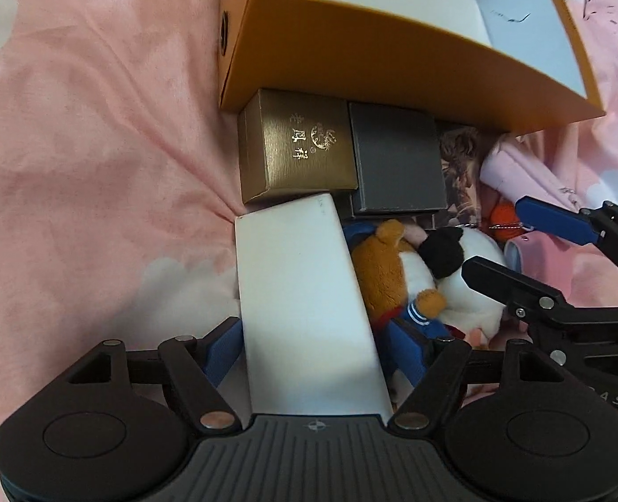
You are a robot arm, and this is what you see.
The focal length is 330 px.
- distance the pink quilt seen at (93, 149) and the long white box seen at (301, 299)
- Approximately 12.1 cm.
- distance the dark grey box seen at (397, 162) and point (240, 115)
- Approximately 9.4 cm.
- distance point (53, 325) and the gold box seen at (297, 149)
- Approximately 13.4 cm.
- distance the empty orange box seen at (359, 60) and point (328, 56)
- Approximately 1.5 cm.
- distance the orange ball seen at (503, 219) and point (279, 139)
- Approximately 17.4 cm.
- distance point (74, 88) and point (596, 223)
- Approximately 32.0 cm.
